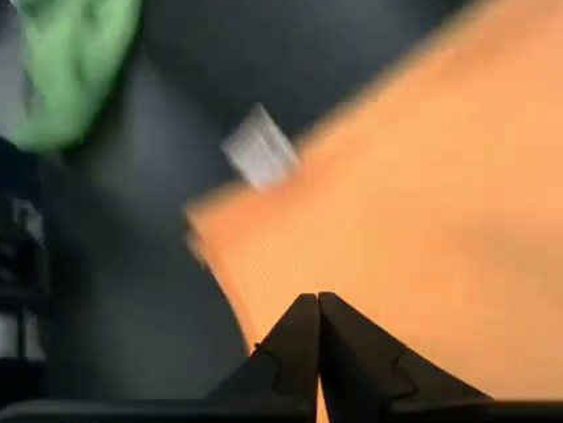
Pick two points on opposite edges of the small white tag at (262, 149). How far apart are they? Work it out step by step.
Physical size ≈ 2.6 cm
Edge pixels: (239, 170), (281, 132)
Apparent size = sqrt((281 - 239)^2 + (170 - 132)^2) = 57 px
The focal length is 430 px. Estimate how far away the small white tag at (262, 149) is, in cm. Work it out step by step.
Distance from the camera = focal length * physical size / apparent size = 430 * 2.6 / 57 = 19.6 cm
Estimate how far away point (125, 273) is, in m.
0.23
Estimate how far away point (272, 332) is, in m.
0.08
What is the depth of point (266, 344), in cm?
7.5
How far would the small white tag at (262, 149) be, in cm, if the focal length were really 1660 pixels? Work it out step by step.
Distance from the camera = focal length * physical size / apparent size = 1660 * 2.6 / 57 = 75.7 cm
